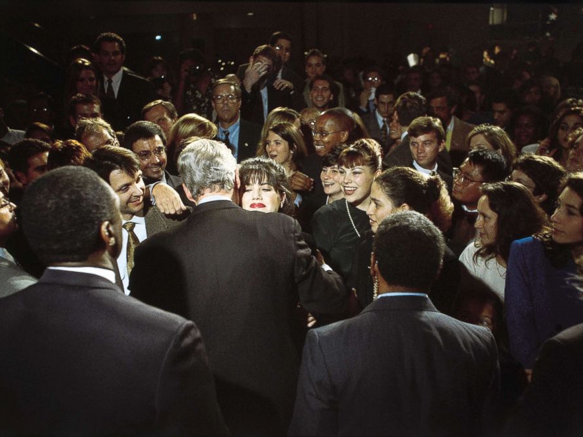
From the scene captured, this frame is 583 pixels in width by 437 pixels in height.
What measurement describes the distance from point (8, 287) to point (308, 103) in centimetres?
509

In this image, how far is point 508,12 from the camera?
16.3m

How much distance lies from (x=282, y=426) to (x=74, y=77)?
3.77 metres

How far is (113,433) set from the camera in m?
1.54

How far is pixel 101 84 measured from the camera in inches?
216

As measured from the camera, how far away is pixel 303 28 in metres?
10.7

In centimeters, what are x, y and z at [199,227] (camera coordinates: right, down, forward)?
(-34, 3, 232)

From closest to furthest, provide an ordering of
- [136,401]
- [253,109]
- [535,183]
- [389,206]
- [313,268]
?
[136,401]
[313,268]
[389,206]
[535,183]
[253,109]

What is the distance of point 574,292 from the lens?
2.65 m

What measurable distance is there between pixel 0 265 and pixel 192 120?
2322mm

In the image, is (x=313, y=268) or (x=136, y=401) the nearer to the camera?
(x=136, y=401)

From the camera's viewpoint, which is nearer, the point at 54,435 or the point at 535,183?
the point at 54,435

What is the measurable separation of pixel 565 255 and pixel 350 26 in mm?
9969

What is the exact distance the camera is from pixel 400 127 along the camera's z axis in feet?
19.0

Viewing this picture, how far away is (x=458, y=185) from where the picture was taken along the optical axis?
3892 mm

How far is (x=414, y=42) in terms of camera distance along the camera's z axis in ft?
47.4

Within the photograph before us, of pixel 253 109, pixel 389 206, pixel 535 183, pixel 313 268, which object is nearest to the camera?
pixel 313 268

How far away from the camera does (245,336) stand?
7.61 feet

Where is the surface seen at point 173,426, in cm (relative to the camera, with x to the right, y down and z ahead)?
(-29, 51, 154)

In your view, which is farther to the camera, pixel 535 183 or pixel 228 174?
pixel 535 183

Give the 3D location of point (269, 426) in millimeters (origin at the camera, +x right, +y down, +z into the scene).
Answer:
(-87, 803, 2432)

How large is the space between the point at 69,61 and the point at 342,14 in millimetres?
6086

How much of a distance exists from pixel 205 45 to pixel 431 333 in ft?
29.5
